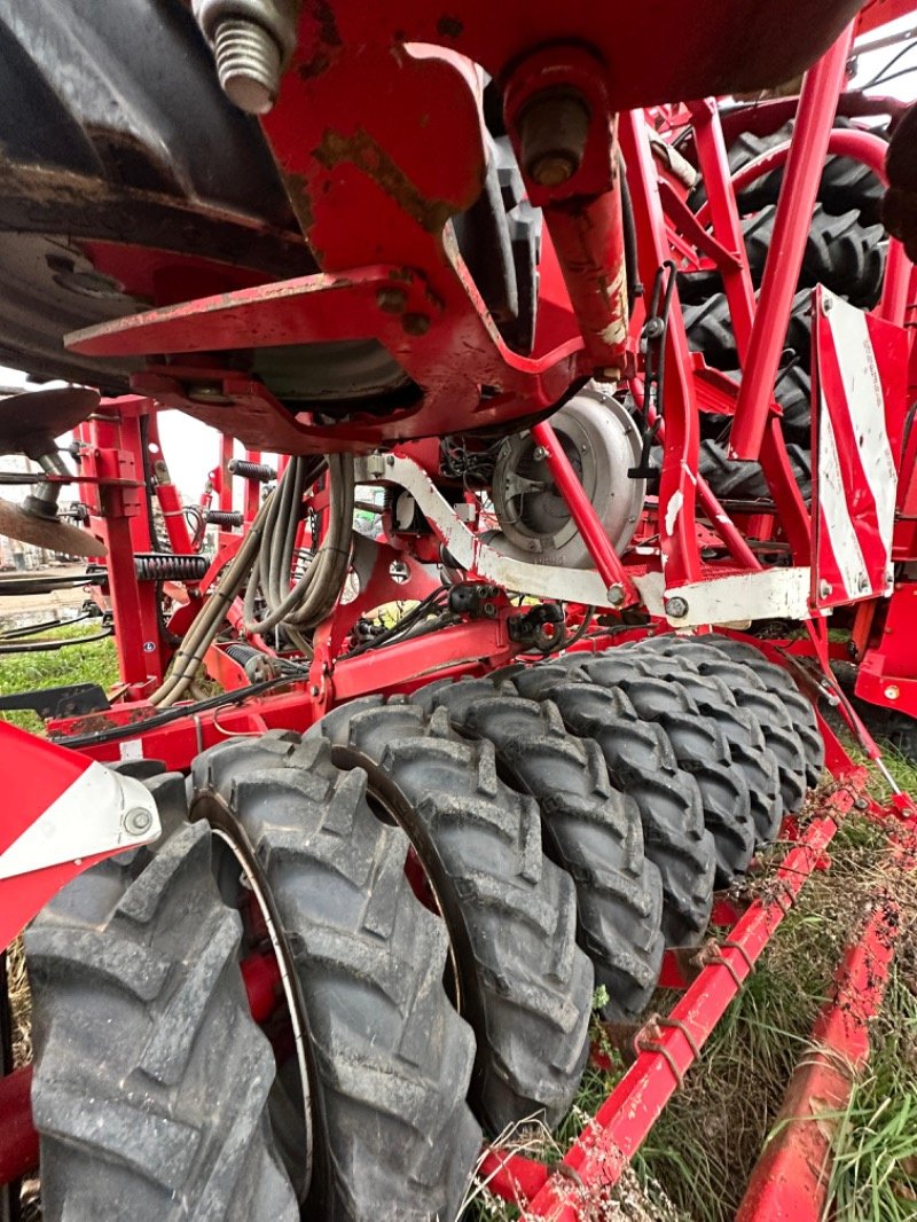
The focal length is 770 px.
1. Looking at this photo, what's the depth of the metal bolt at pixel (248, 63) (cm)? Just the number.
51
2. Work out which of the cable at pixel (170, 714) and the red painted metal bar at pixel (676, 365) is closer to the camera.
red painted metal bar
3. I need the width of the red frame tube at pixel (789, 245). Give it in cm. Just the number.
6
